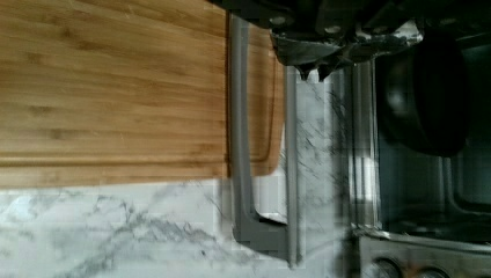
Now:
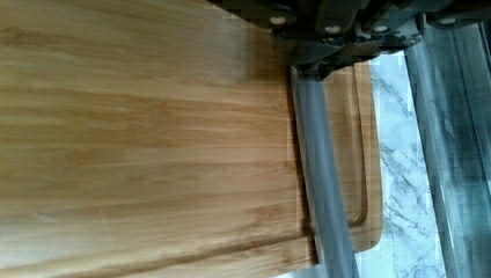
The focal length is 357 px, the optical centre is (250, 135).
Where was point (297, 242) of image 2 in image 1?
[221, 164]
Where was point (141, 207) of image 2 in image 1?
[140, 135]
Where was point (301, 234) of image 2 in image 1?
[224, 161]
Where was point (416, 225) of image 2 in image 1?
[310, 169]
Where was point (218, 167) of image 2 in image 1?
[181, 119]
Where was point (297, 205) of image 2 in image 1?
[223, 146]
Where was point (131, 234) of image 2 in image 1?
[134, 146]
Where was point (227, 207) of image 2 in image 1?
[184, 141]
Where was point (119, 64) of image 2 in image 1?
[133, 61]
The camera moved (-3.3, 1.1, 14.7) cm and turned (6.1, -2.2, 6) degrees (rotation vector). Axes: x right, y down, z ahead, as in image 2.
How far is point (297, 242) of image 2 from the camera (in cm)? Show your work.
Same point in image 1: (221, 164)
Lens distortion: small
With the camera's turn undone = (221, 164) rotated by (-6.1, 2.2, -6) degrees = (240, 205)
Shift in x = 240 - 297 = -57 px
Pixels from centre = 240 - 250 = -10 px
Depth = (focal length * move right - pixels from centre * move ahead) / shift = (357 * (-3.3) - (-10) * 14.7) / (-57) = (-1178.1 - (-147)) / (-57) = -1031.1 / (-57) = 18.1 cm
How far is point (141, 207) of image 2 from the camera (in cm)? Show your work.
Same point in image 1: (140, 135)
Lens distortion: small
With the camera's turn undone = (140, 135) rotated by (-6.1, 2.2, -6) degrees = (157, 184)
Shift in y = 184 - 207 = -23 px
Pixels from centre = 184 - 135 = 49 px
Depth = (focal length * move down - pixels from centre * move ahead) / shift = (357 * 1.1 - 49 * 14.7) / (-23) = (392.7 - 720.3) / (-23) = -327.6 / (-23) = 14.2 cm
